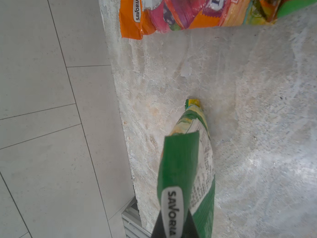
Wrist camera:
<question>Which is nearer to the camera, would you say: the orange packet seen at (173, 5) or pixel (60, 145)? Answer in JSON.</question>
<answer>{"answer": "orange packet seen at (173, 5)"}</answer>
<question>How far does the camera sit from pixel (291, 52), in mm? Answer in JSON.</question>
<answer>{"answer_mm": 117}</answer>
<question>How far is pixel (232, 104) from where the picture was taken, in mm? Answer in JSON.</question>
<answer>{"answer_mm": 157}</answer>
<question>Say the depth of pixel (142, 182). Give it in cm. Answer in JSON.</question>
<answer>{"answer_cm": 30.9}</answer>
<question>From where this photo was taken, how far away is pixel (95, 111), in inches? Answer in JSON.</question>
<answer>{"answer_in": 12.7}</answer>
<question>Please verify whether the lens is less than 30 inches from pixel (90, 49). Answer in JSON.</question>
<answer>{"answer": true}</answer>
